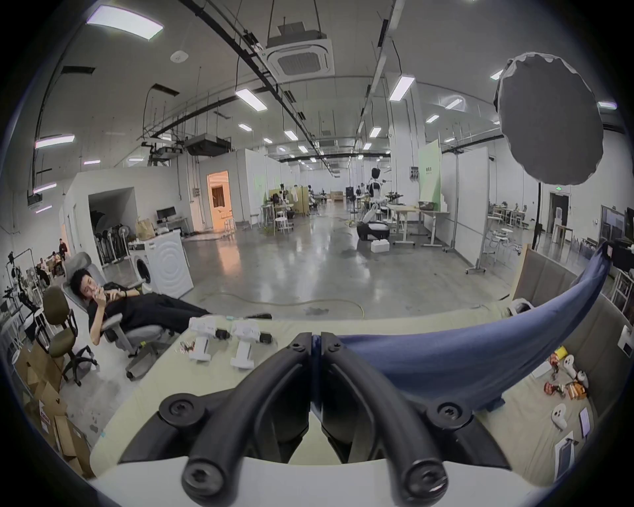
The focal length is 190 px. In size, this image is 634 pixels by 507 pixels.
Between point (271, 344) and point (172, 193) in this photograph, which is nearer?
point (271, 344)

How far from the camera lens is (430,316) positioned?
2.712ft

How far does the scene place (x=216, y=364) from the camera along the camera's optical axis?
62.4 cm

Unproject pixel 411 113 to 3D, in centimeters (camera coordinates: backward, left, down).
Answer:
(-425.5, -293.0, -440.2)

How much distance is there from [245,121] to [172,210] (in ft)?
13.614

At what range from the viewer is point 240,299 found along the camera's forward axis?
6.597 feet

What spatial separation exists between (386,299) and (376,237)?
2.110 meters

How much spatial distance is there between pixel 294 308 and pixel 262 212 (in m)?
5.587

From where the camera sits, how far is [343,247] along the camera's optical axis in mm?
3639

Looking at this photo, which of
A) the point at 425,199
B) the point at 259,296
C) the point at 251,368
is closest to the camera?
the point at 251,368

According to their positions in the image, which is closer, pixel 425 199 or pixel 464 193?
pixel 464 193

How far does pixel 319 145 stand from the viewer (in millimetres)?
6665

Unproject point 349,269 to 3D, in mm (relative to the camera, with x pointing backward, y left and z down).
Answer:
(-2657, -462, 220)

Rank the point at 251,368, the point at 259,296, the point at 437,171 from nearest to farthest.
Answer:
the point at 251,368
the point at 259,296
the point at 437,171

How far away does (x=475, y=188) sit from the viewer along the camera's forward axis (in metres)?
1.987

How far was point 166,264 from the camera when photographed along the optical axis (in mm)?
1765

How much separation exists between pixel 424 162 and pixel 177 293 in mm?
5064

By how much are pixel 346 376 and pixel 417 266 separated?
289.9 centimetres

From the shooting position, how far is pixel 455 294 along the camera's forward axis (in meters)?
1.717

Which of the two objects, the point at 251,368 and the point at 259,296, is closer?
the point at 251,368

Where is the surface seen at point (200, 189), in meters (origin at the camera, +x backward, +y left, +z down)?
(-6.227, 4.601, -2.555)

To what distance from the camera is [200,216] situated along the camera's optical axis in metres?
6.320

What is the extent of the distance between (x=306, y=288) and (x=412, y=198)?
4.589 m
